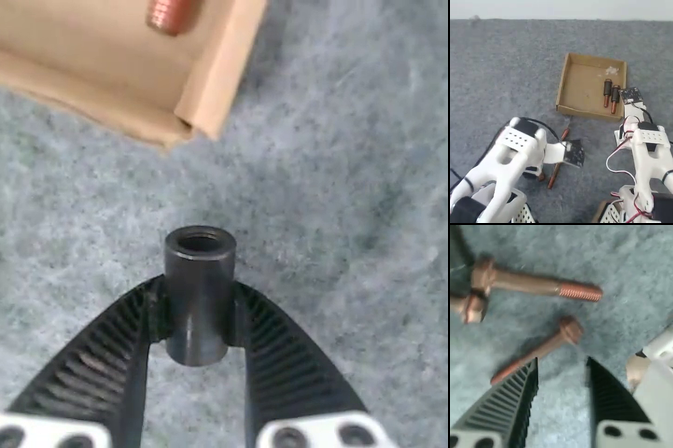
1. The point at [131, 151] — depth?
1. 12cm 2. 17cm 3. 6cm 4. 8cm
1
2. Can you tell how far the dark sleeve @ [198, 271] is from the camera?
1. 10cm 2. 3cm 3. 2cm 4. 6cm
1
3. distance camera the point at [87, 258]
1. 7cm 2. 12cm
2
